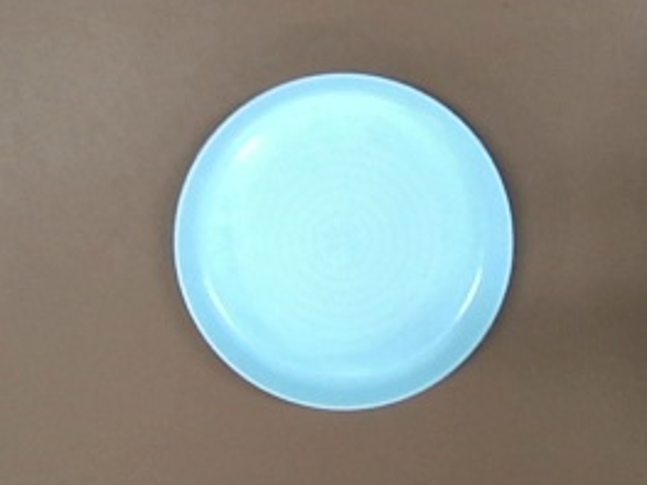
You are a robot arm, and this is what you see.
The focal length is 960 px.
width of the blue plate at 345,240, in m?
About 0.187 metres.
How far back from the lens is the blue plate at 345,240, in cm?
About 53.6 centimetres.
